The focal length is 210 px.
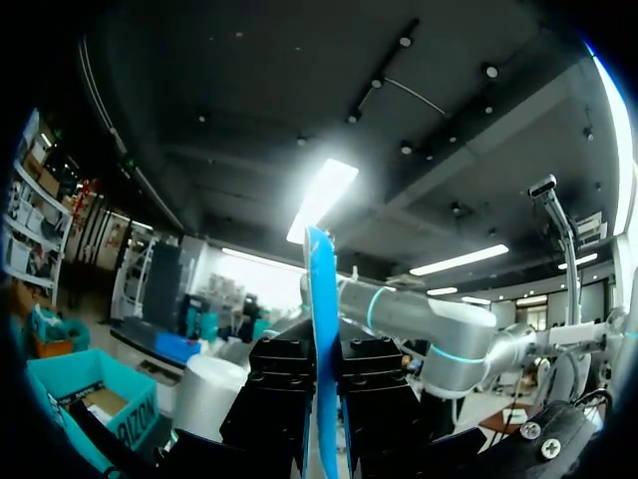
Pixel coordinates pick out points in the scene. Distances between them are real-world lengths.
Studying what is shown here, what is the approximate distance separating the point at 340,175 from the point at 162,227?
15.176ft

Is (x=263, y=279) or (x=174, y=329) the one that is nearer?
(x=174, y=329)

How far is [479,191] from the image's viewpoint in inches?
80.96

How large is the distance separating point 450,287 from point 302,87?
225.43 inches

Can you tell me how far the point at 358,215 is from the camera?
3.245m

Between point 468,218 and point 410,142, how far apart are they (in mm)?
1604

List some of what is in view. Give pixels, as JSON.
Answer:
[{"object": "insole", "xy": [321, 338]}]

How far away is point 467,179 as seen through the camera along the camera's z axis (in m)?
1.987

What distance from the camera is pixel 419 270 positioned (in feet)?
12.984

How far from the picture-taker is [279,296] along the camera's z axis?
14.449ft

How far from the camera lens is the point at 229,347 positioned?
1.766 m

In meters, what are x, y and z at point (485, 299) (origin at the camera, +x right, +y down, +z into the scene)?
(4.227, 1.424, 4.250)

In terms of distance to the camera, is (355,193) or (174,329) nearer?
(174,329)

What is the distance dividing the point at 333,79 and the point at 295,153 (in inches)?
41.75

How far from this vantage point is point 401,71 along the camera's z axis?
117.3 centimetres

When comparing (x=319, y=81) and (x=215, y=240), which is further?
(x=215, y=240)

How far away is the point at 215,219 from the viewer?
438.6 centimetres

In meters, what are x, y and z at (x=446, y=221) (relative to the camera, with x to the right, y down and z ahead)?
(1.829, -0.376, 2.822)
